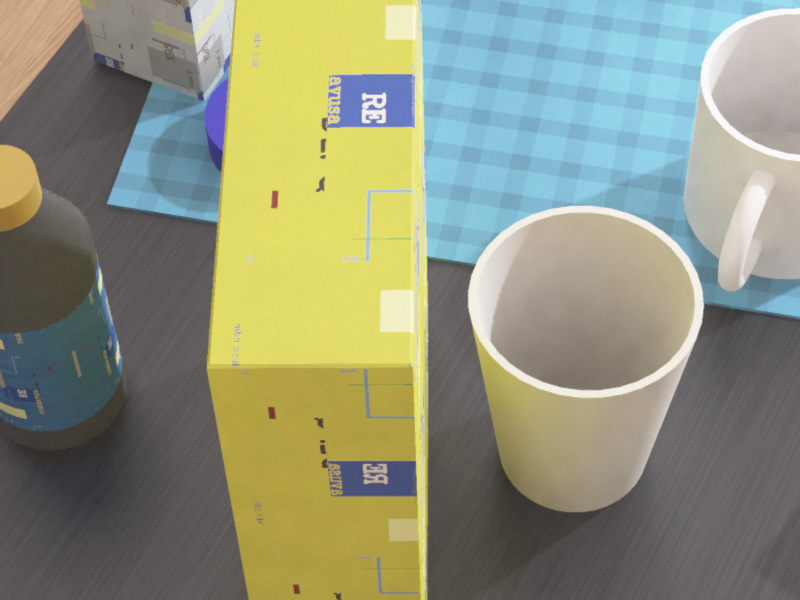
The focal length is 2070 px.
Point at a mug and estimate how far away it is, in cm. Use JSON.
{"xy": [744, 168], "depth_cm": 83.8}
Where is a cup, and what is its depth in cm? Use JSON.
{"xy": [581, 334], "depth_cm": 83.0}
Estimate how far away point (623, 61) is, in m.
0.959
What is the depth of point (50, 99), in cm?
95.7
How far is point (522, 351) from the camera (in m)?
0.827
